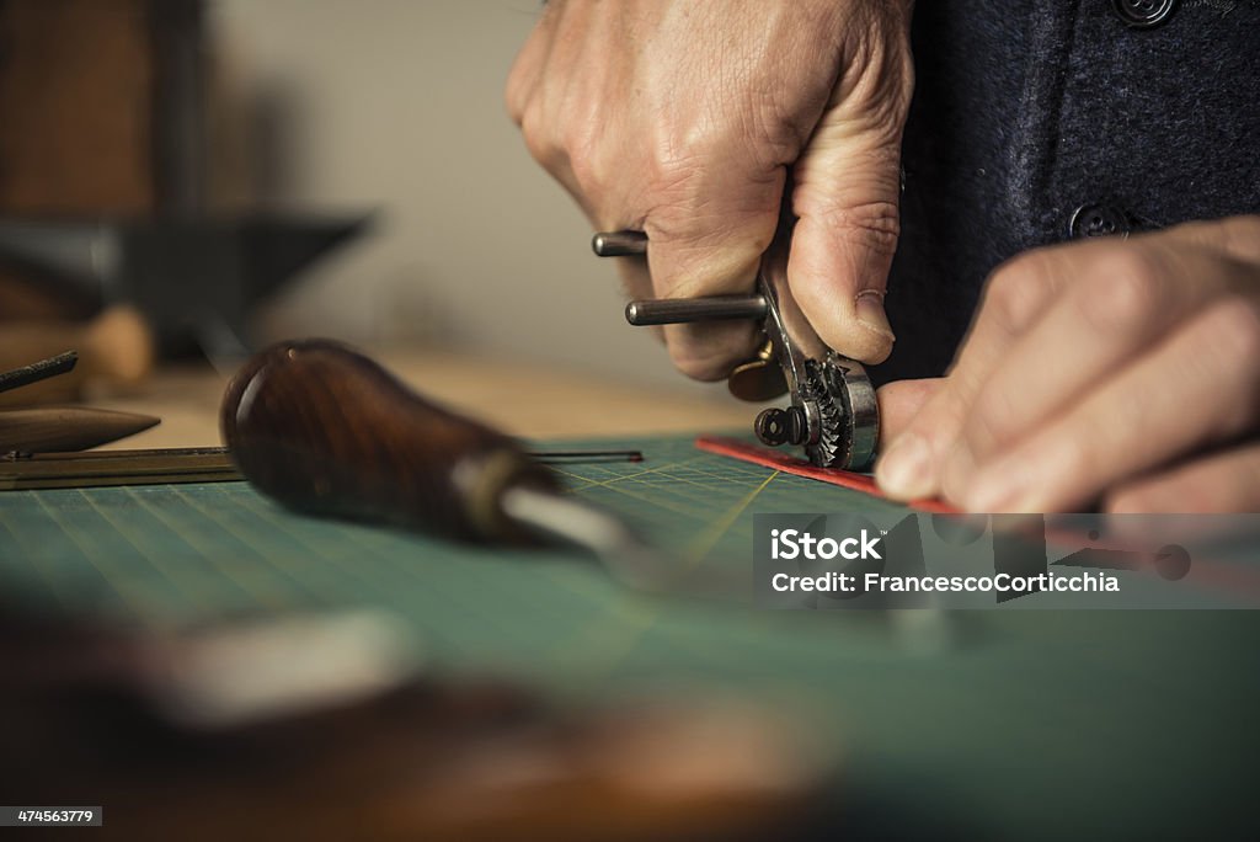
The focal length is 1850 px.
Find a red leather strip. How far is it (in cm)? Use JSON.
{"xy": [804, 469], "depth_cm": 46.1}
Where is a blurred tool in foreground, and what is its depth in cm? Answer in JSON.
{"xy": [402, 461], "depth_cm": 35.8}
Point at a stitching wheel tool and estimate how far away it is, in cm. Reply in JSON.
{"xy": [778, 362], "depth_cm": 51.1}
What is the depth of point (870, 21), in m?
0.48
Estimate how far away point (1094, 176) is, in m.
0.51
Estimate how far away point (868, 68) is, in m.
0.49
